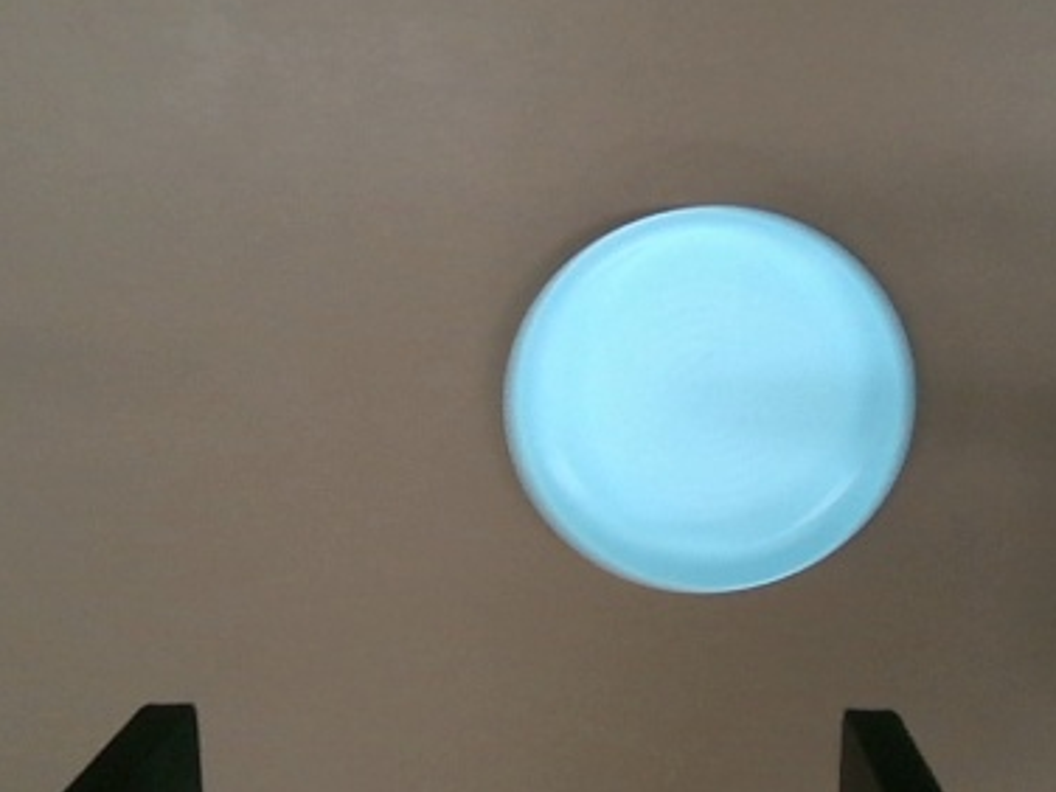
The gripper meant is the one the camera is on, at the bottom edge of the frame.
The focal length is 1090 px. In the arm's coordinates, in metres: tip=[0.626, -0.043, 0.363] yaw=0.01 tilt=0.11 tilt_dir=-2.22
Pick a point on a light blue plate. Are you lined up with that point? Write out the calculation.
Light blue plate: at (711, 383)
Where the gripper would land: (618, 358)
Gap right in the picture ≈ 0.045 m
Gap up in the picture ≈ -0.012 m
Picture right, in the arm's axes = (cos(yaw), sin(yaw)) = (cos(0.01), sin(0.01)) = (1.000, 0.010)
Picture up, in the arm's axes = (-sin(yaw), cos(yaw)) = (-0.010, 1.000)
Move = gap right × picture right + gap up × picture up = 0.045 × (1.000, 0.010) + (-0.012) × (-0.010, 1.000) = (0.045, -0.012) m
Target = tip + move = (0.626, -0.043) + (0.045, -0.012) = (0.671, -0.055) m
Distance to move = √(0.045² + (-0.012)²) = 0.047 m
Lined up (within 0.02 m)? 0.047 ≥ 0.02, so no
